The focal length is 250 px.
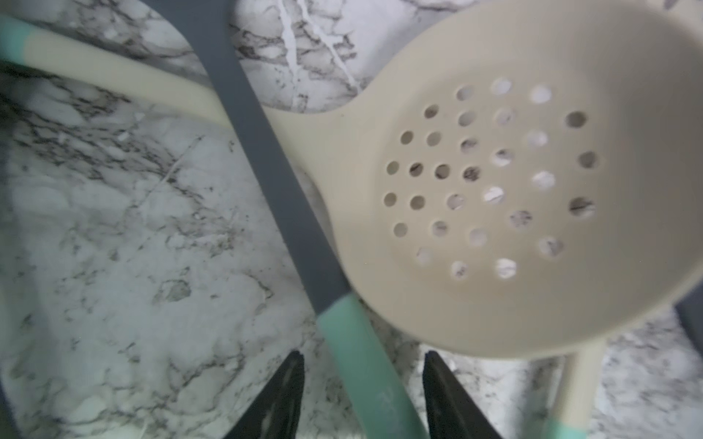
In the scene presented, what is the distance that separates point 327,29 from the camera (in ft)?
0.342

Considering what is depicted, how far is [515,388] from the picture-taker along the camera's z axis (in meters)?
0.101

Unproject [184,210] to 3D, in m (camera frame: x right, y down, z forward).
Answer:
(-0.069, -0.005, 0.097)

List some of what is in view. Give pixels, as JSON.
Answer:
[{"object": "mint-green handle", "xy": [360, 353]}]

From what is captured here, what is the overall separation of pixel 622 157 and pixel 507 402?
93 millimetres

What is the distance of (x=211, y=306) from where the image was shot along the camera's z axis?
0.317 ft

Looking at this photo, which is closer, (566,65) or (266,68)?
(566,65)

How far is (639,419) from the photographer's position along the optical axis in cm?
10.4

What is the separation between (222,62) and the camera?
0.311 feet

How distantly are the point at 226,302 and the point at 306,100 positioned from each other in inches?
3.28

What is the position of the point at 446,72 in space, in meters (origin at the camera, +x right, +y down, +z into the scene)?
(0.031, -0.051, 0.088)

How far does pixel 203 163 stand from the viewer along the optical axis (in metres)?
0.098

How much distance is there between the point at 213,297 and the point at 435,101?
4.34 inches

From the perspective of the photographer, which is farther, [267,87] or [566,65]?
[267,87]

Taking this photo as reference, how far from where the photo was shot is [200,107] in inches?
3.79

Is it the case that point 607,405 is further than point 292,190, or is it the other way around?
point 607,405

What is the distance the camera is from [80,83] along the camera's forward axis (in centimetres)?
9.6

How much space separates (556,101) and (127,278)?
0.160 meters
